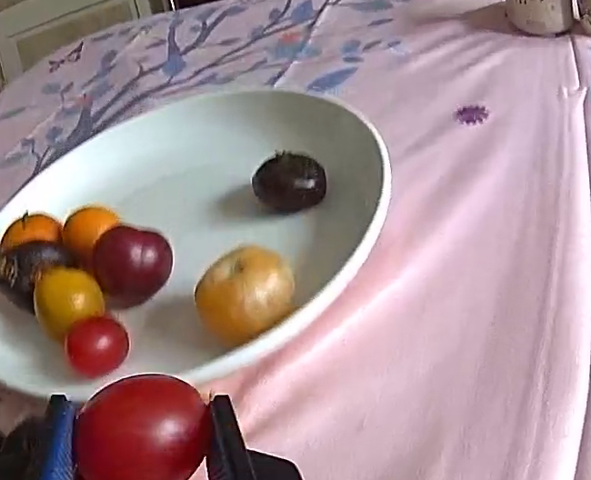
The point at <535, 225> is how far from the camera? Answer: The point at <535, 225> sits about 27.2 cm away.
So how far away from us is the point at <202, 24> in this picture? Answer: I'd say 64.0 cm.
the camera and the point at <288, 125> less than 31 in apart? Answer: Yes
